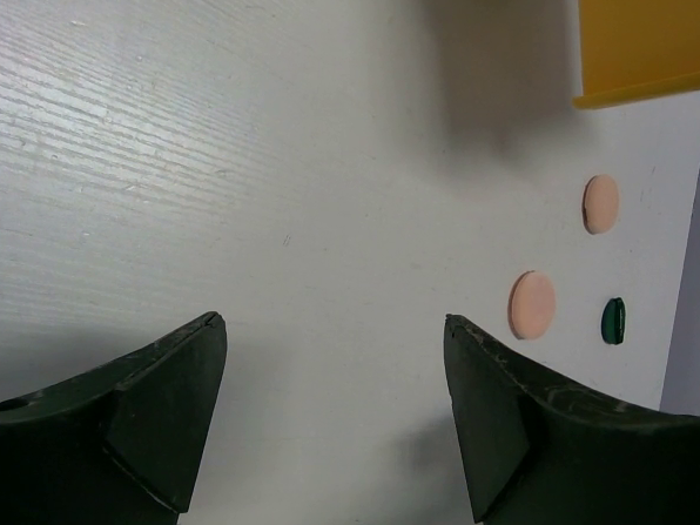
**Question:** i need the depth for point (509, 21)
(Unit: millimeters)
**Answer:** 355 millimeters

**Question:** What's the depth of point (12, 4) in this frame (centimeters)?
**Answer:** 17.0 centimeters

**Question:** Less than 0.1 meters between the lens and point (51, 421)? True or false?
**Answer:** true

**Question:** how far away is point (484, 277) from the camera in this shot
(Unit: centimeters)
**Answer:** 36.1 centimeters

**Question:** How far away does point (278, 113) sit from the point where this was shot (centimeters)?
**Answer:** 24.0 centimeters

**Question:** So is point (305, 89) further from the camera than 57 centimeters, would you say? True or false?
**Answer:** false

